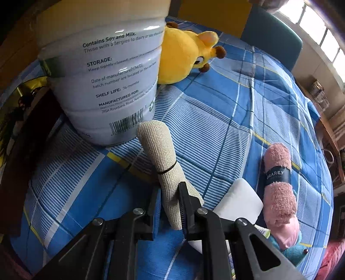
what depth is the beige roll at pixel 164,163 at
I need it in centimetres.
Roughly 11.0 cm.
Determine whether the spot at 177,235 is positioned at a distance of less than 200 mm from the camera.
Yes
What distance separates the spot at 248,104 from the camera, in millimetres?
231 mm or so.
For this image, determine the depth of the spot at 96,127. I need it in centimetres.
Maybe 11.8 cm.
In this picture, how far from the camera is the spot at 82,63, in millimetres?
Its depth is about 56 mm.
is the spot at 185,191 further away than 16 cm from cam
No
